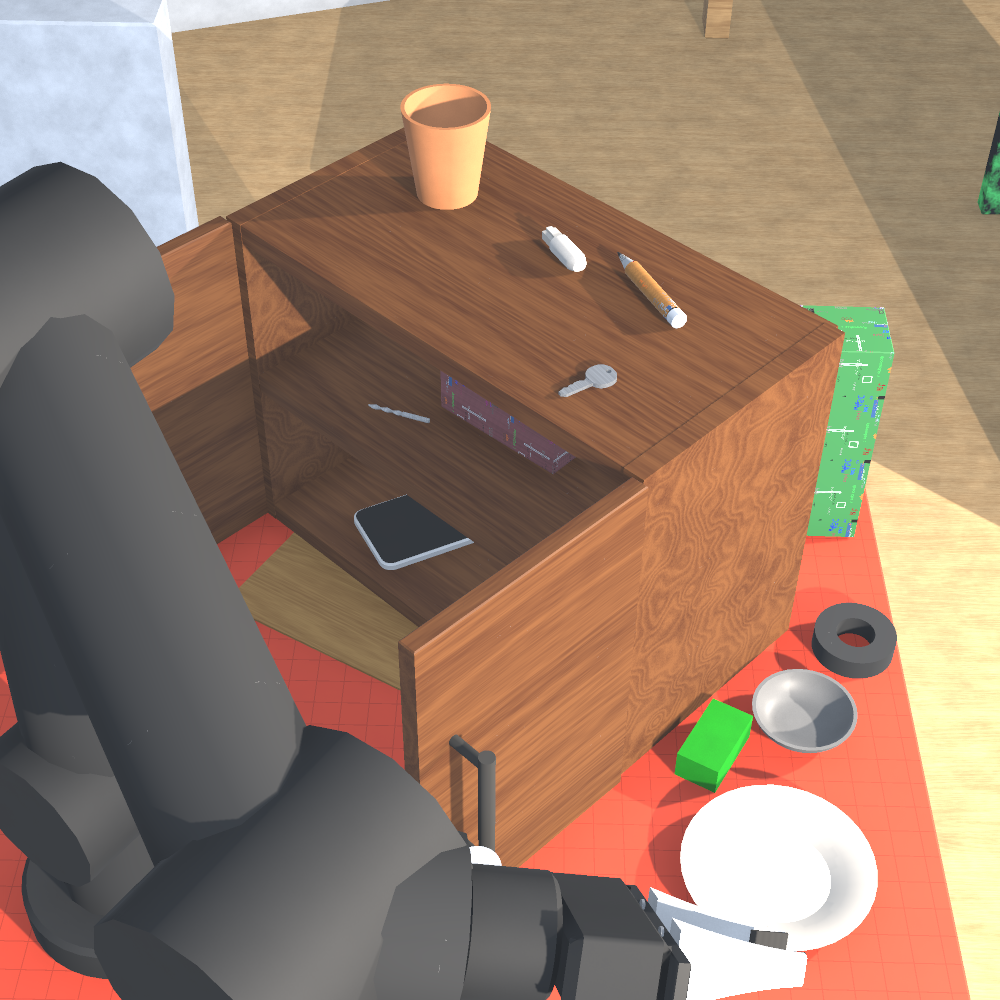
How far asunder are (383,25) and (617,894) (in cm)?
339.0

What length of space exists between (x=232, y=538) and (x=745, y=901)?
0.557 metres

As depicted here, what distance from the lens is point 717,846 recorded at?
119.9 cm

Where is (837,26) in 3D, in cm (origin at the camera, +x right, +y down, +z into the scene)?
(79.9, -112.1, 384.6)

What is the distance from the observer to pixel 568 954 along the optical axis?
661mm

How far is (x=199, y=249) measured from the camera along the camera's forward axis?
1.236 meters

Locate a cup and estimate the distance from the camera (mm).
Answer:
[446,150], 1215 mm

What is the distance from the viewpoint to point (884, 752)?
127.3 centimetres

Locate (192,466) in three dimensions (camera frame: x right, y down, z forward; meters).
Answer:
(-0.256, -0.028, 1.354)

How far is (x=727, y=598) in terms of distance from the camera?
123.4 cm

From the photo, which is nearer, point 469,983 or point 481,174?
point 469,983

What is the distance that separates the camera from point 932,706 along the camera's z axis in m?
2.342

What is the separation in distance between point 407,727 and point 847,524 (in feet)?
1.929

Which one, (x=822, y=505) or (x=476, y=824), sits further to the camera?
(x=822, y=505)

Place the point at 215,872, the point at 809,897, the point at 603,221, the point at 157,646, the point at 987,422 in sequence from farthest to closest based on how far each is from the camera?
1. the point at 987,422
2. the point at 603,221
3. the point at 809,897
4. the point at 157,646
5. the point at 215,872

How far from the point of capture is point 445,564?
139.3 cm

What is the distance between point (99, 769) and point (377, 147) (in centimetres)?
57.4

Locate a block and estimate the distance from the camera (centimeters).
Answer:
(713,745), 124.5 centimeters

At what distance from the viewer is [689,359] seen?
3.697ft
